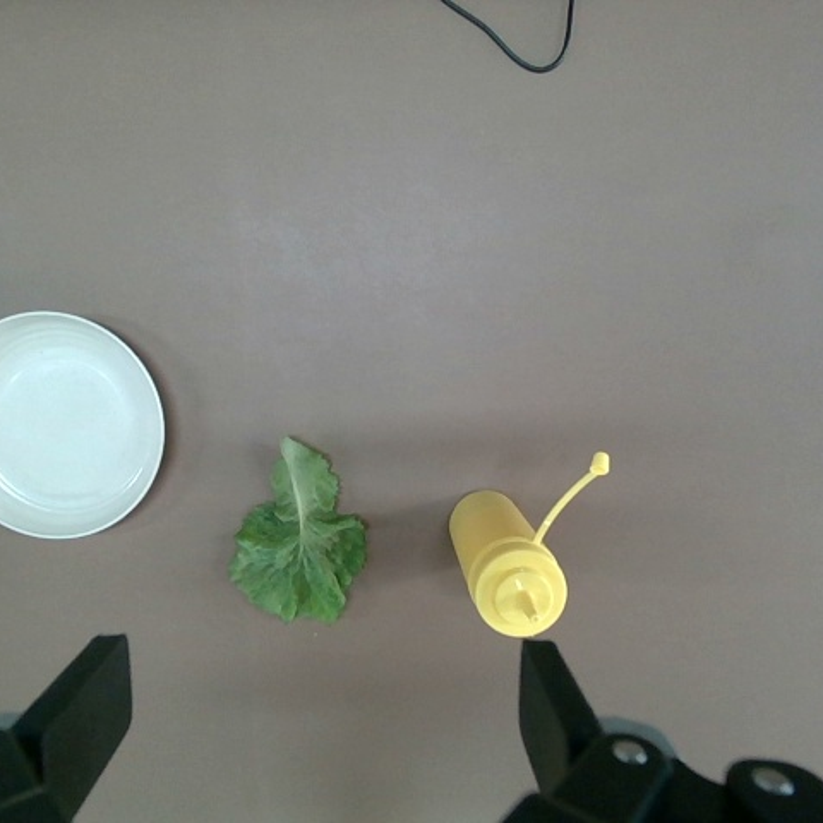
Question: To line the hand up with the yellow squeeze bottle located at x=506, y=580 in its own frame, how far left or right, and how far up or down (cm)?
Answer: right 10 centimetres; down 8 centimetres

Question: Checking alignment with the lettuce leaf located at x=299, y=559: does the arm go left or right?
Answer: left

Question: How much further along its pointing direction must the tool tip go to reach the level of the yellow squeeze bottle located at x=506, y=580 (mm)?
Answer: approx. 260 millimetres

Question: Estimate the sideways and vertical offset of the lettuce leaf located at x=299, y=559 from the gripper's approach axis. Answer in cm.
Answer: left 5 centimetres; down 12 centimetres

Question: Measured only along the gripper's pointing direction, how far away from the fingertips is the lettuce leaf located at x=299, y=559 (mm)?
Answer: approx. 414 millimetres

